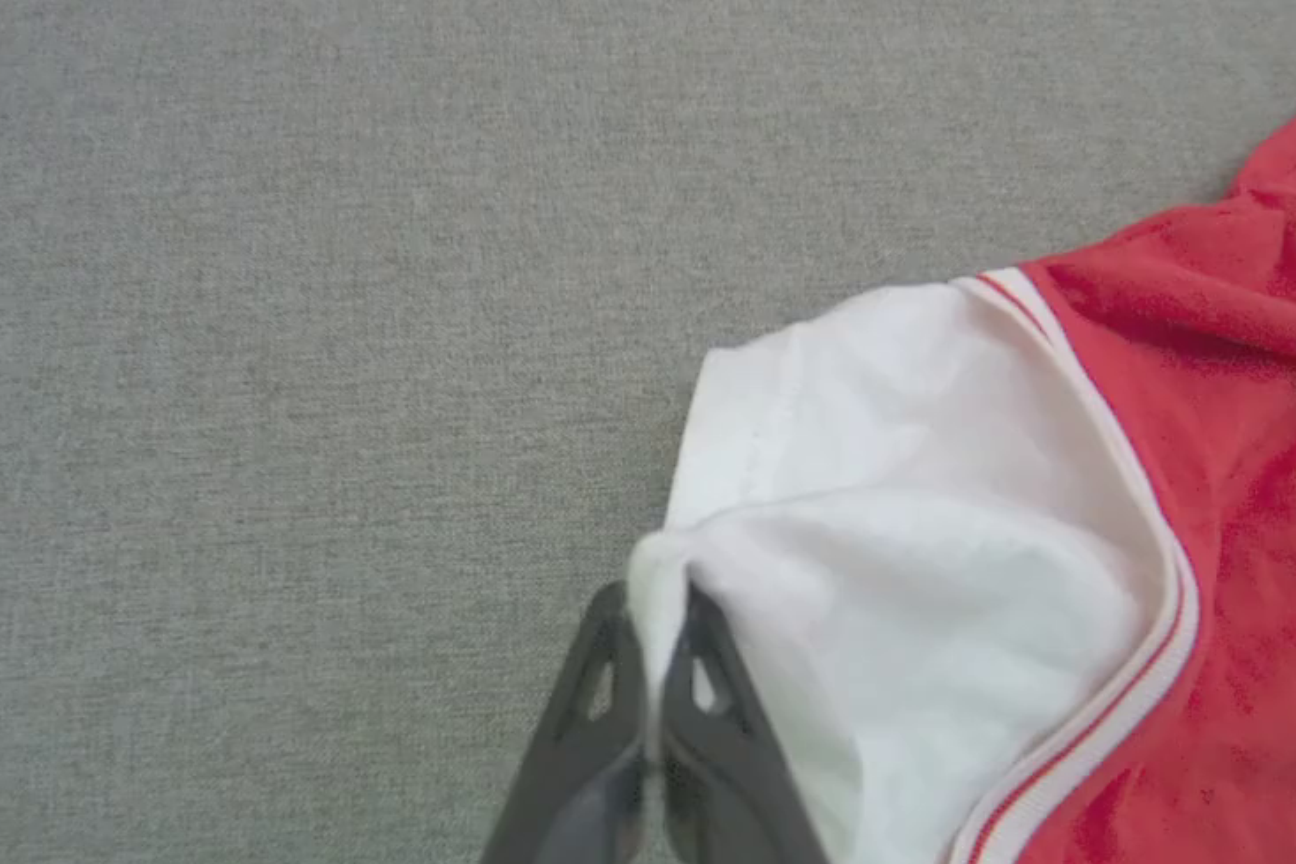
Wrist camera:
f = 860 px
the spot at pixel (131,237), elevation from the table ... 0.000 m.
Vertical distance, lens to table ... 0.168 m.
